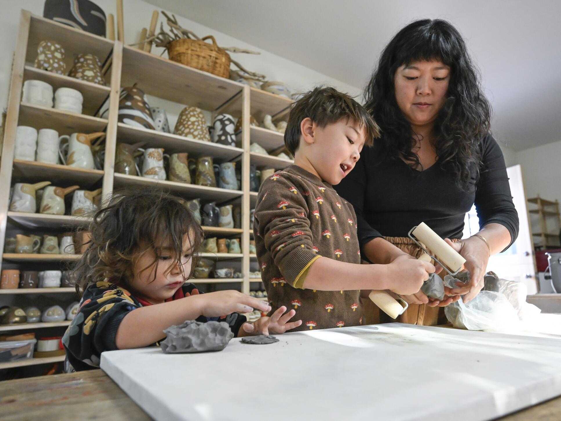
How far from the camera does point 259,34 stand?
9.05ft

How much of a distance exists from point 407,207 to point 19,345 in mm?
1522

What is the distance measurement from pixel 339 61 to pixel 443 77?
2.41 m

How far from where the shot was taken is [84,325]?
56 centimetres

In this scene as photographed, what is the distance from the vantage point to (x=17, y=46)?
1.59 m

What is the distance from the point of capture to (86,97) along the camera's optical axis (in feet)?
6.17

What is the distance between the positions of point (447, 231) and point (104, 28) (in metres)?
1.89

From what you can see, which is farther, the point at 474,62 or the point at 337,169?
the point at 474,62

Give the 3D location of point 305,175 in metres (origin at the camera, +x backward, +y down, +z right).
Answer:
(-0.82, -0.07, 0.05)

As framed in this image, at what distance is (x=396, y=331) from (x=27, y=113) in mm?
1733

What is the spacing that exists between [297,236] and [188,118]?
1.63 meters

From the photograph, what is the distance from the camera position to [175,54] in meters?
2.10

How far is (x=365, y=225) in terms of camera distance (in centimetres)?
90

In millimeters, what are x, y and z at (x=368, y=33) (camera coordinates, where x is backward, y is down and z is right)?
(-2783, -1287, 640)

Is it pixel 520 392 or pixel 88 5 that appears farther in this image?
pixel 88 5

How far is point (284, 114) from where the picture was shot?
2.56 m

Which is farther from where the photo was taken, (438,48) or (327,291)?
(438,48)

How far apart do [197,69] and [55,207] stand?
1.04 meters

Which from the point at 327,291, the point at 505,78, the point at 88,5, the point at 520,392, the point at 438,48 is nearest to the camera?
the point at 520,392

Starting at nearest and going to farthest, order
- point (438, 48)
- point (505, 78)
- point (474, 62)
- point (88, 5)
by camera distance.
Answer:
1. point (438, 48)
2. point (474, 62)
3. point (88, 5)
4. point (505, 78)

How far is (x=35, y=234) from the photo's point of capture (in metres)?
1.83

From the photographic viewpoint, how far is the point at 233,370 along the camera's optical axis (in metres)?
0.36

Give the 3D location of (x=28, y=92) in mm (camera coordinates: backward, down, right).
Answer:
(-1621, -500, -1064)
